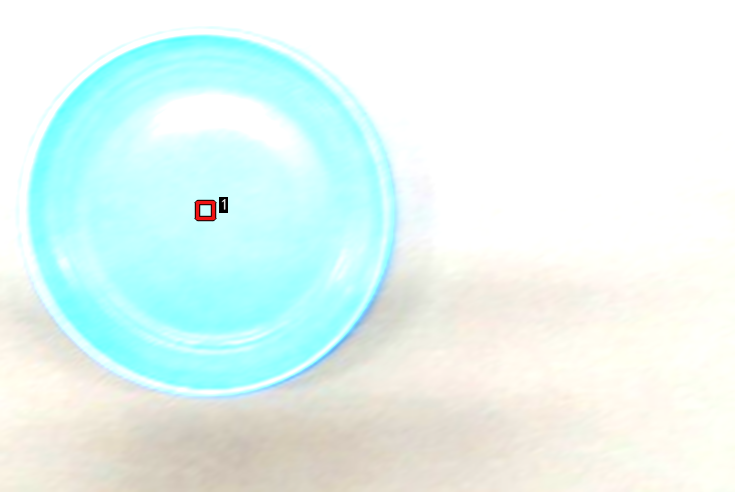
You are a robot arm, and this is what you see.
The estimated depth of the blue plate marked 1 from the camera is 57.5 cm.
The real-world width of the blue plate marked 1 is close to 19.7 cm.
